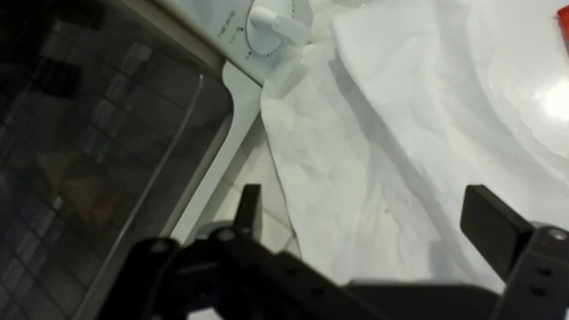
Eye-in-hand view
What's the z-distance of the point at 408,26 from the camera? Use millimeters. Format: JSON

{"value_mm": 244}

Guess how far the white paper towel at pixel 353,164 is from the lens. Use millimeters. Format: JSON

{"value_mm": 239}

I'm wondering how far the point at 514,245 is from the white paper towel at pixel 353,164. Use millimeters. Format: JSON

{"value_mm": 122}

The point at 250,35 — depth? Use millimeters. Format: JSON

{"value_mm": 207}

